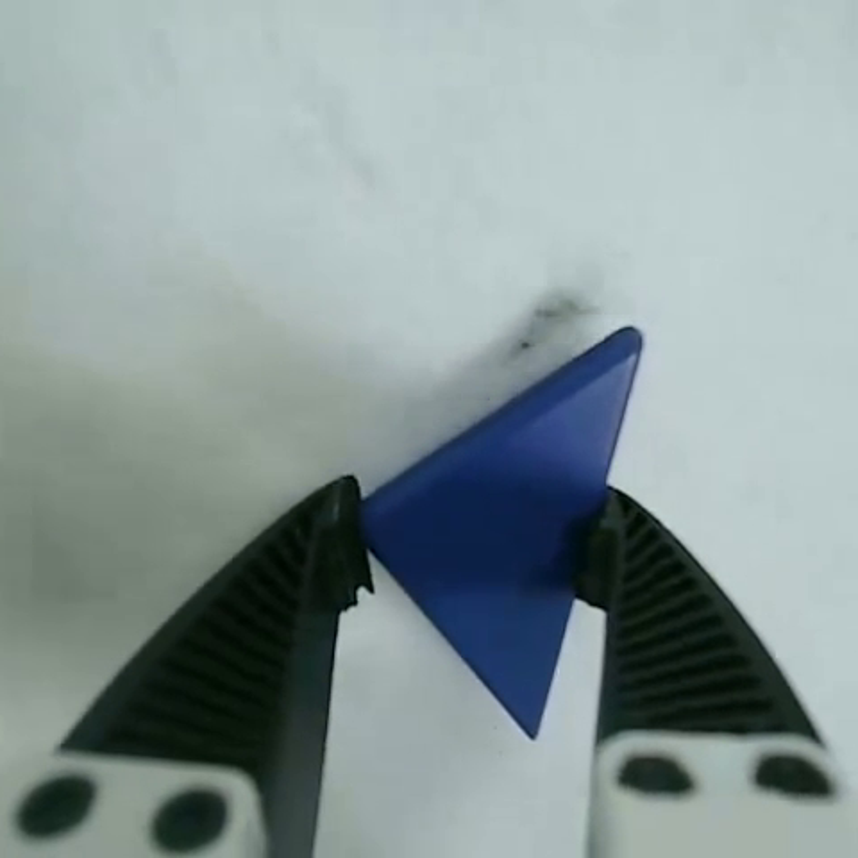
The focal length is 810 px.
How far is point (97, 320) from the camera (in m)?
0.124
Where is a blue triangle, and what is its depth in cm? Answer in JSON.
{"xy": [479, 526], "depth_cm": 13.3}
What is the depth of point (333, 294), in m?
0.128
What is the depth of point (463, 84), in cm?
11.9
